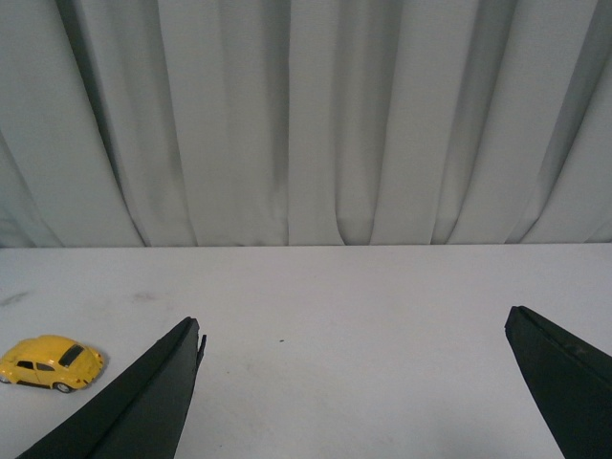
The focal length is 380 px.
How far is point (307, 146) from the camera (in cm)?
48.5
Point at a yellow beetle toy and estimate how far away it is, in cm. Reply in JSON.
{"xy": [51, 363], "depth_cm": 37.4}
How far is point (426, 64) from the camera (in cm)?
42.9
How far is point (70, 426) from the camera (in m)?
0.064
